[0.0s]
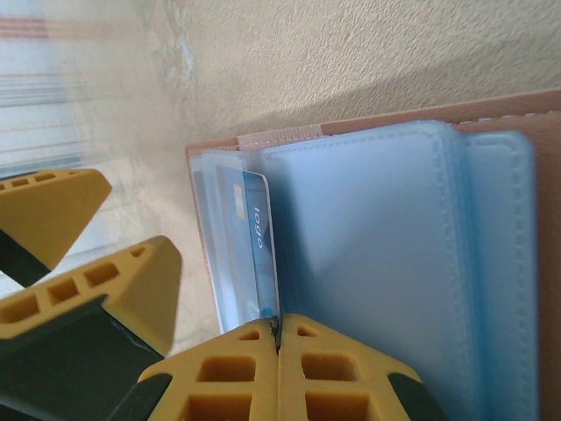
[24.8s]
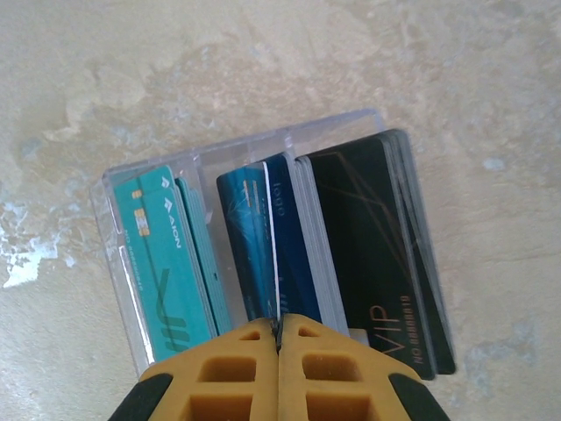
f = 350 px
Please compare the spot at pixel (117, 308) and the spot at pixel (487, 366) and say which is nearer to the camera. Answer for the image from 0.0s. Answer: spot at pixel (487, 366)
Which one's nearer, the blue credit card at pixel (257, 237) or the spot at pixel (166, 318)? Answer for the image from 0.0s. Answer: blue credit card at pixel (257, 237)
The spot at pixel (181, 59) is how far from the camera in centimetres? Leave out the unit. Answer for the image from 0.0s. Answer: 15.1
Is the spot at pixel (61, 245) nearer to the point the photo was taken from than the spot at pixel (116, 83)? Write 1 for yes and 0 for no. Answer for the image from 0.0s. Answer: 1
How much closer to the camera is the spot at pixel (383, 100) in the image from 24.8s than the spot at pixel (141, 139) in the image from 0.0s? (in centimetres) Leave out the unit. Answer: 4.5
